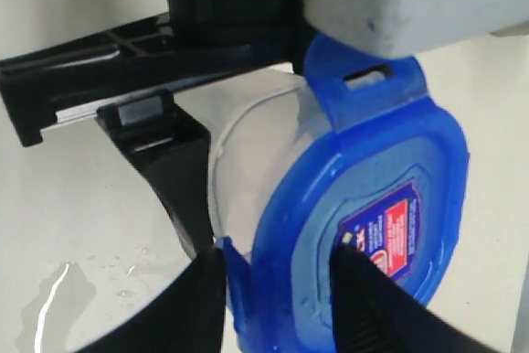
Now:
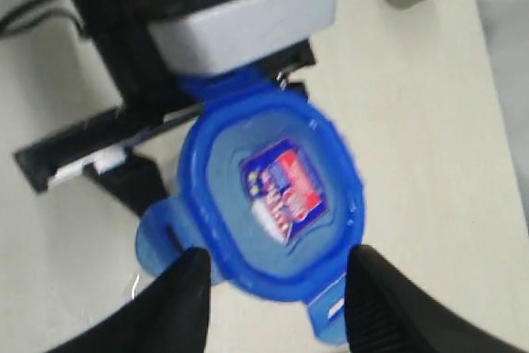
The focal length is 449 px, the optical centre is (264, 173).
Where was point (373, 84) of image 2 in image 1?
[486, 119]
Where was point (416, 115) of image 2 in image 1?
[515, 175]
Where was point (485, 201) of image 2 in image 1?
out of view
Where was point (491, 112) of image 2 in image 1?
out of view
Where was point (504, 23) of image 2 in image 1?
out of view
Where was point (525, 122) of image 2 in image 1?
out of view
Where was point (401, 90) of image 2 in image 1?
[513, 139]
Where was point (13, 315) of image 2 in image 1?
out of view
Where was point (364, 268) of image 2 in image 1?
on the gripper
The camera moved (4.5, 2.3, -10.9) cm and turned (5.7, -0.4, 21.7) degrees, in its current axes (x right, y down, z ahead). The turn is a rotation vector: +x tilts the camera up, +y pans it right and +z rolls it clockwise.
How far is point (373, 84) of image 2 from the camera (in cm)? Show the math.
In image 1: (486, 119)
Lens distortion: small
Without the rotation = (486, 119) rotated by (-5.7, 0.4, -21.7) degrees = (459, 85)
Shift in x = 459 − 373 = 86 px
Pixels from centre = 459 − 264 = 195 px
Depth = (focal length × move right − pixels from centre × move ahead) / shift = (449 × 4.5 − 195 × (-10.9)) / 86 = (2020.5 − (-2125.5)) / 86 = 4146 / 86 = 48.2 cm
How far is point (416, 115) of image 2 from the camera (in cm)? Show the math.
In image 1: (515, 175)
Lens distortion: small
Without the rotation = (515, 175) rotated by (-5.7, 0.4, -21.7) degrees = (509, 125)
Shift in x = 509 − 416 = 93 px
Pixels from centre = 509 − 264 = 245 px
Depth = (focal length × move right − pixels from centre × move ahead) / shift = (449 × 4.5 − 245 × (-10.9)) / 93 = (2020.5 − (-2670.5)) / 93 = 4691 / 93 = 50.4 cm
